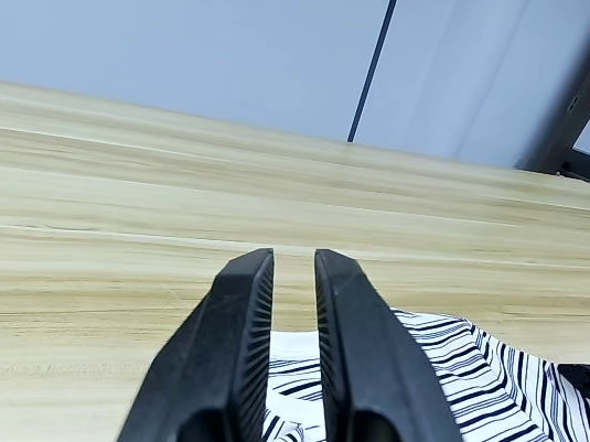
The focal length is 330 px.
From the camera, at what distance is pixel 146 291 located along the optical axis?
0.290 metres

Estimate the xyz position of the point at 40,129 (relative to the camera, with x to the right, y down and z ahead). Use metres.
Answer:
(-0.393, -0.140, 0.537)

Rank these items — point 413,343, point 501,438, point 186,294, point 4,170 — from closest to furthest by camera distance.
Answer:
point 413,343, point 501,438, point 186,294, point 4,170

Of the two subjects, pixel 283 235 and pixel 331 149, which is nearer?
pixel 283 235

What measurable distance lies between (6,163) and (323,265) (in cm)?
50.9

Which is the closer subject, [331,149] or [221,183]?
[221,183]

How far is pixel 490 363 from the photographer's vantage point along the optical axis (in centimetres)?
28.7

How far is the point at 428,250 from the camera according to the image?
1.536 feet

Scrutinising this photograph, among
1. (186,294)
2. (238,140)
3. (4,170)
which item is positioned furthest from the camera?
(238,140)

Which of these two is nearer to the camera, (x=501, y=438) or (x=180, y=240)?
(x=501, y=438)

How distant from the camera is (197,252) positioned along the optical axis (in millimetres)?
353

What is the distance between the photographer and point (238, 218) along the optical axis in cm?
43.4

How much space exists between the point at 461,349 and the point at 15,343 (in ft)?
1.146

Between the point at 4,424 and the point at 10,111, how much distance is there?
1.884 ft

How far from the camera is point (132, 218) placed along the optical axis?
1.253ft

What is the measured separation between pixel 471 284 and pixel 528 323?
2.85 inches

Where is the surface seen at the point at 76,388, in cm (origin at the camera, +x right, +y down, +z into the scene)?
(-13.6, 10.5, 20.7)

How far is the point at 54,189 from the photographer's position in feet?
1.315

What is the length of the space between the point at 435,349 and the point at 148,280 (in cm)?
26.8

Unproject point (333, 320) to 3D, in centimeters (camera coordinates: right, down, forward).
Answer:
(0.8, 1.9, 6.4)

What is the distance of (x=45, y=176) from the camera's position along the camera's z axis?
419 mm

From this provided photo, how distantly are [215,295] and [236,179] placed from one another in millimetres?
486

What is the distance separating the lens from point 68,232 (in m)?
0.338
